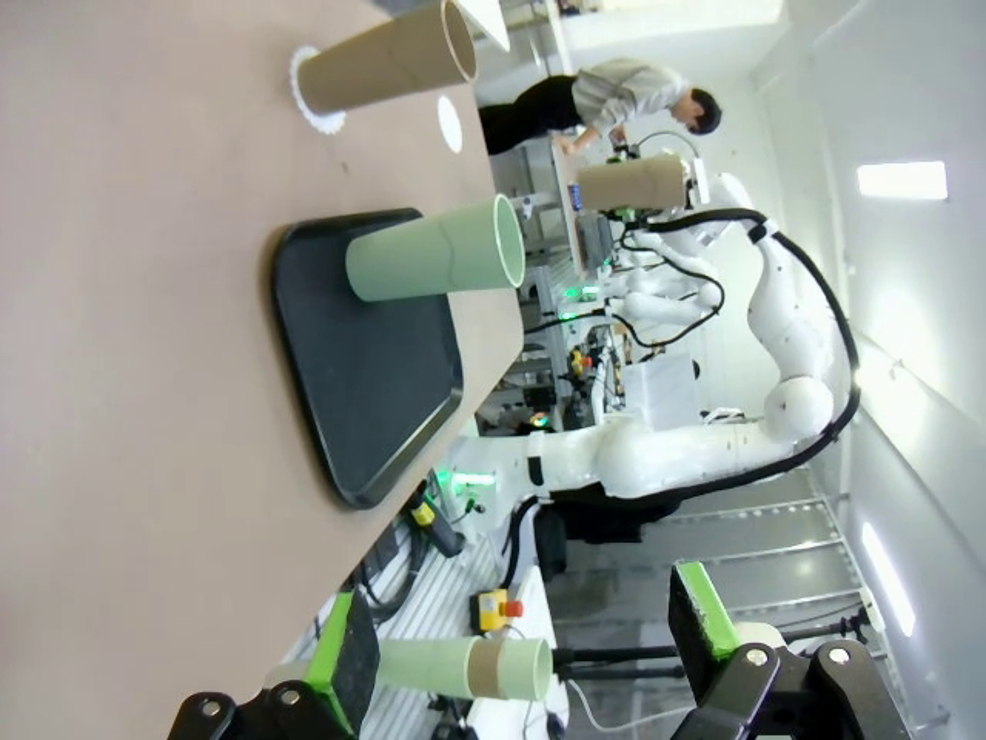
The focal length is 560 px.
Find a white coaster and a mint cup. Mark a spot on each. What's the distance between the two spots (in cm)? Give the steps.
White coaster: pixel (330, 124), depth ≈ 51.7 cm
Mint cup: pixel (467, 247), depth ≈ 47.5 cm
Gap across the image ≈ 20.6 cm
Depth gap = 51.7 - 47.5 = 4.2 cm
Distance = √(gap across the image² + depth gap²) = √(20.6² + 4.2²) = 21.0 cm
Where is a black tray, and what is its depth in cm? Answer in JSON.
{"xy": [375, 366], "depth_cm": 56.3}
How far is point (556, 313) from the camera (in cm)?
236.4
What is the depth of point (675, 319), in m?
2.382
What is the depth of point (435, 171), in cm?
78.0
